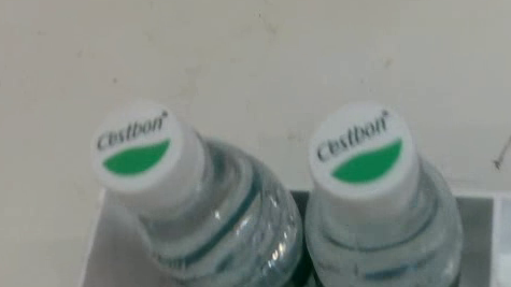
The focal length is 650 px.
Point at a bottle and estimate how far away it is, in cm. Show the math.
Pixel: (219, 225)
Opposite edges: (160, 266), (262, 164)
Size in the image = √((262 − 160)² + (266 − 164)²) = 144 px
True size ≈ 5.6 cm
Distance from the camera = focal length × true size ÷ size in the image = 650 × 5.6 ÷ 144 = 25.3 cm
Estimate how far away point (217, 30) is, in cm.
47.0
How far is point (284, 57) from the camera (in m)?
0.449
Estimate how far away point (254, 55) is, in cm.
45.5
